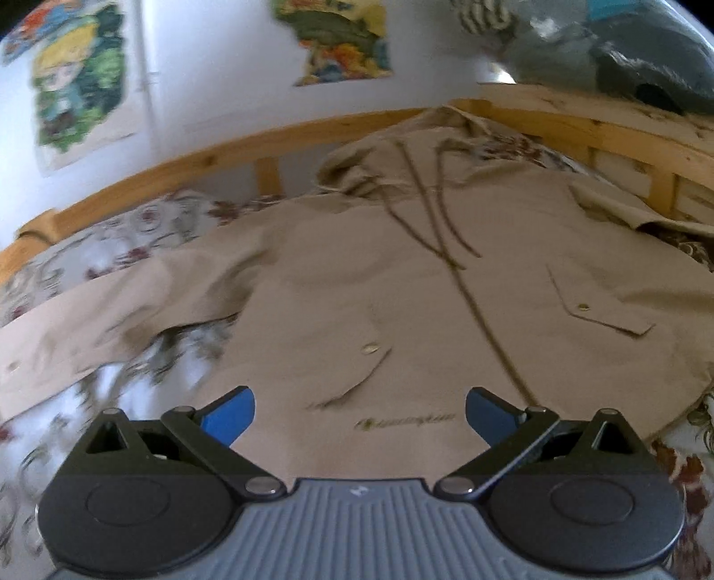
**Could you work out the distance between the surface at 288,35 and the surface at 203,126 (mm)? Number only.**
281

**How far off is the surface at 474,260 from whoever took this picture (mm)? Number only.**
442

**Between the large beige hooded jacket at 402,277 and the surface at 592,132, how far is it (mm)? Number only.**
485

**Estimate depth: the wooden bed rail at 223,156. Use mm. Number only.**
573

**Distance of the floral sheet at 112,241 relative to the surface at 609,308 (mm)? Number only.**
745

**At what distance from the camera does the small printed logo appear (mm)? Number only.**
257

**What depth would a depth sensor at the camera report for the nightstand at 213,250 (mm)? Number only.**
Can't see any nightstand.

